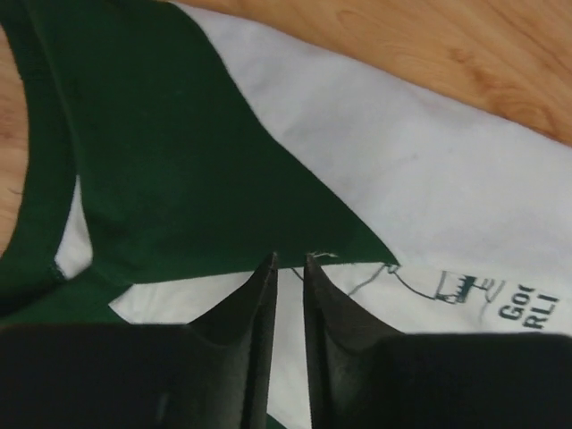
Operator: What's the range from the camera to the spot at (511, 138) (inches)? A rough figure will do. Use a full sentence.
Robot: The distance between the lens and the spot at (511, 138) is 10 inches.
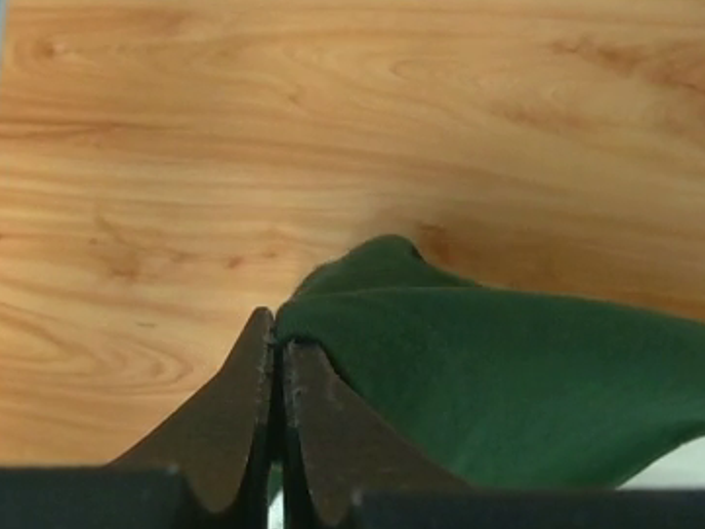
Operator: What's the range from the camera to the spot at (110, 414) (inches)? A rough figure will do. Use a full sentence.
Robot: The distance between the lens and the spot at (110, 414) is 18 inches.
